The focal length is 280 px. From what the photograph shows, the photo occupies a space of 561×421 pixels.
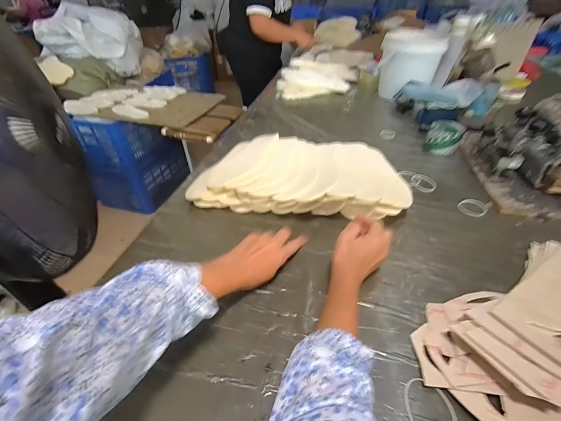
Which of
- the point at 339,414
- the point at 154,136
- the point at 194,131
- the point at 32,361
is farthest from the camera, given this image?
the point at 154,136

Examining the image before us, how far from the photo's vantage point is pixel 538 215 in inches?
20.48

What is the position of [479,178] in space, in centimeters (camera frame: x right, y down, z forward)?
(44.7, -7.3, 62.0)

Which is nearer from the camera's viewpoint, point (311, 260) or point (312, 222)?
point (311, 260)

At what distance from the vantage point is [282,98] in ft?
3.350

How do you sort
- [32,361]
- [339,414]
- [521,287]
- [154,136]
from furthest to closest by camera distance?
[154,136] > [521,287] > [339,414] > [32,361]

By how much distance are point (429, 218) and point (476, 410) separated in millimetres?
322

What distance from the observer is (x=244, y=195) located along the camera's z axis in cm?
50.9

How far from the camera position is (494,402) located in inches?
11.32

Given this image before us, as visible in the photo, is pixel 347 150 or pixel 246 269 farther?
pixel 347 150

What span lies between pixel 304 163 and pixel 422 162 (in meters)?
0.328

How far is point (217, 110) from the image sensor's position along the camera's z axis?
1433 mm

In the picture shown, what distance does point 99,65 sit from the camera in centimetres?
165.5

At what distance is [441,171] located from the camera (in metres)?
0.665

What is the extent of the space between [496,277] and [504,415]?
0.656 ft

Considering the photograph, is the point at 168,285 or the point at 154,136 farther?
the point at 154,136

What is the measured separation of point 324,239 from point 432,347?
0.719 feet

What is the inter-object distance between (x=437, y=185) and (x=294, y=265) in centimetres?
39.0

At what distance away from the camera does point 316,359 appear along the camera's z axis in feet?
0.841

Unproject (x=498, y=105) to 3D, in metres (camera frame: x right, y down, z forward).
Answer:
(0.745, -0.359, 0.941)

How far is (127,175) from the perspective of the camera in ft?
5.103

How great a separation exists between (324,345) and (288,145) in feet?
1.557

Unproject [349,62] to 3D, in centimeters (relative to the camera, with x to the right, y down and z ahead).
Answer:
(35.4, -75.5, 141.0)
